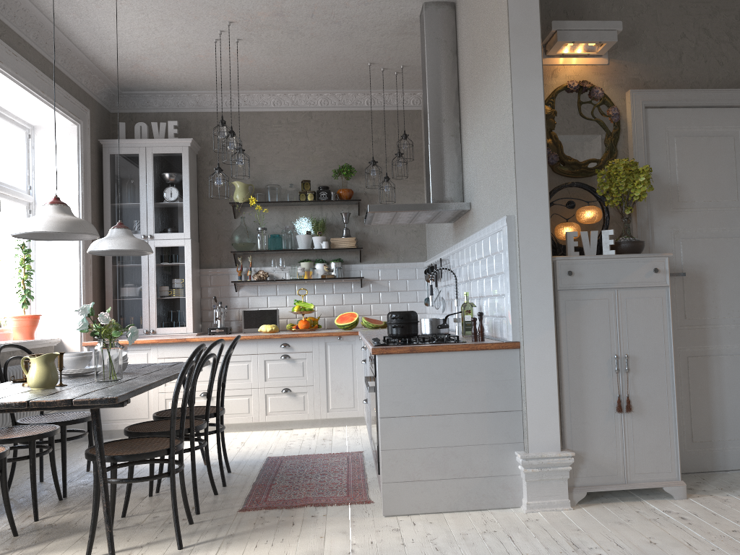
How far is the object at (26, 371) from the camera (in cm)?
327.7
